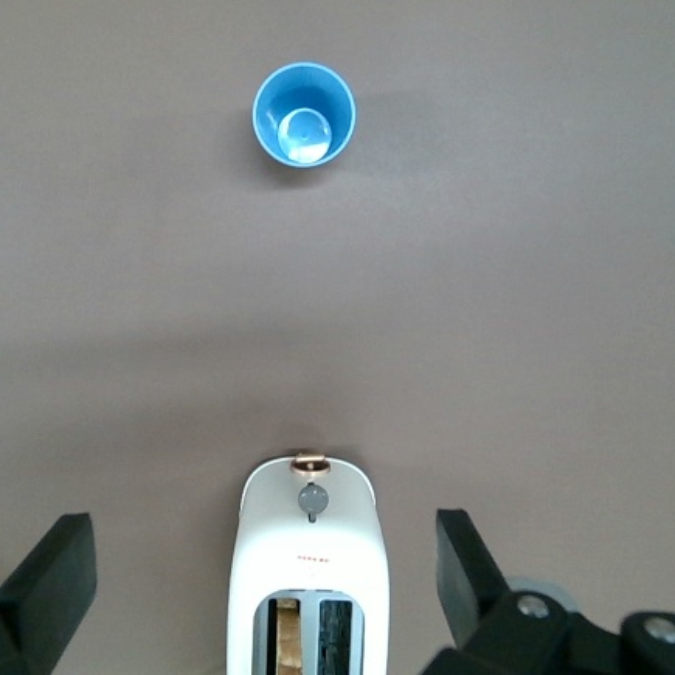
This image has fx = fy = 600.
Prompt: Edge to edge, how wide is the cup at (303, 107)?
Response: Approximately 3.5 inches

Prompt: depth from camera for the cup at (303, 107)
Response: Approximately 23.0 inches

